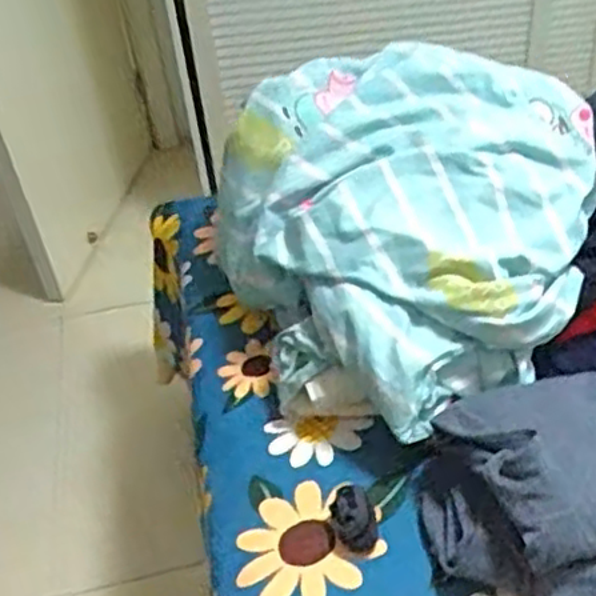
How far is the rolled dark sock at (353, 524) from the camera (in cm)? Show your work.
Edge pixels: (347, 484), (360, 555)
True span ≈ 7.9 cm
Span in pixels = √((360 − 347)² + (555 − 484)²) = 72 px
Focal length ≈ 810 px
Depth = focal length × true span ÷ span in pixels = 810 × 7.9 ÷ 72 = 88.9 cm
